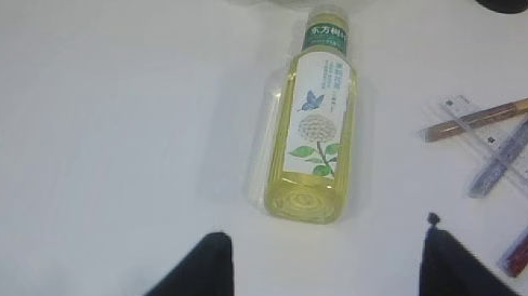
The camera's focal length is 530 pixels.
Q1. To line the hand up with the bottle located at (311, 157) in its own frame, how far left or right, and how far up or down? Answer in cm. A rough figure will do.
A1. 1 to the left, then 8 down

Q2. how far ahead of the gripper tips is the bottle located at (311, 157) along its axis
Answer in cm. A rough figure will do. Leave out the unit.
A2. 25

